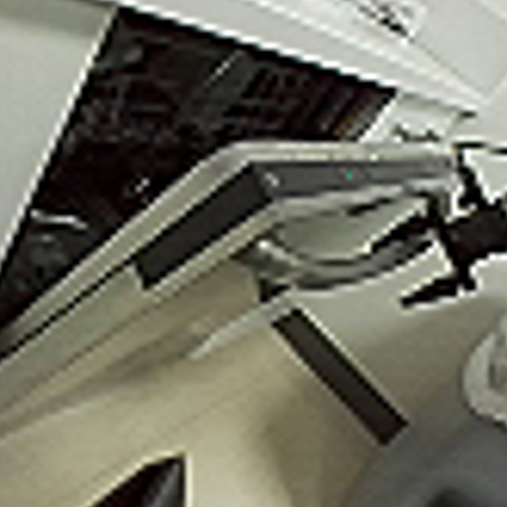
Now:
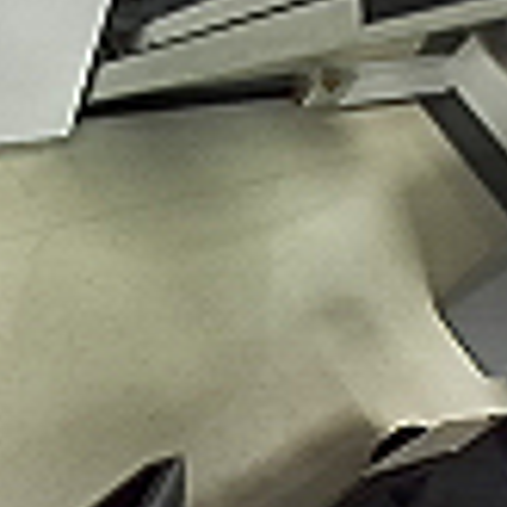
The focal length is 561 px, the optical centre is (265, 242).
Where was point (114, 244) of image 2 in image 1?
out of view
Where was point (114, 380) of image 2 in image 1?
out of view
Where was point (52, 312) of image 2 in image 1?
out of view
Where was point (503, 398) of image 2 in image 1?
out of view
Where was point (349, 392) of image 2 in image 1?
out of view
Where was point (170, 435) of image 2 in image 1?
out of view
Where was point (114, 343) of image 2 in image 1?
out of view
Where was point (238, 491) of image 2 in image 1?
out of view
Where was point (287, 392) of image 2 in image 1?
out of view
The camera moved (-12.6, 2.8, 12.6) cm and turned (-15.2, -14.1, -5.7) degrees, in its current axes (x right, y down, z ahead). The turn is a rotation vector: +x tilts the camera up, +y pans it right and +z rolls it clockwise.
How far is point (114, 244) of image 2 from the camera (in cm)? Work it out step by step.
Same point in image 1: out of view, so can't triangulate
Depth by eye ≈ 91.8 cm
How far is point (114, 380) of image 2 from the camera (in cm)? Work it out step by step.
Same point in image 1: out of view, so can't triangulate
Depth by eye ≈ 80.6 cm
